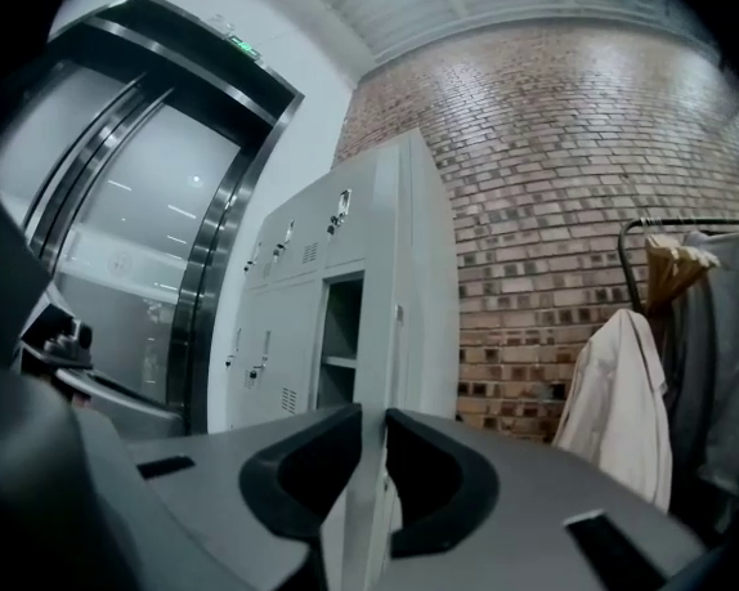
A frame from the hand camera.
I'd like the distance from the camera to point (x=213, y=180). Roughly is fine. 94 cm
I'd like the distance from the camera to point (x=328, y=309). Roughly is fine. 52 cm
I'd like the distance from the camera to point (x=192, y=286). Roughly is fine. 83 cm
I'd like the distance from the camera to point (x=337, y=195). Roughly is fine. 61 cm
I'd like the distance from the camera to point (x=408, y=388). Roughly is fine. 30 cm
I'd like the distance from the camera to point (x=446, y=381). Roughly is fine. 48 cm
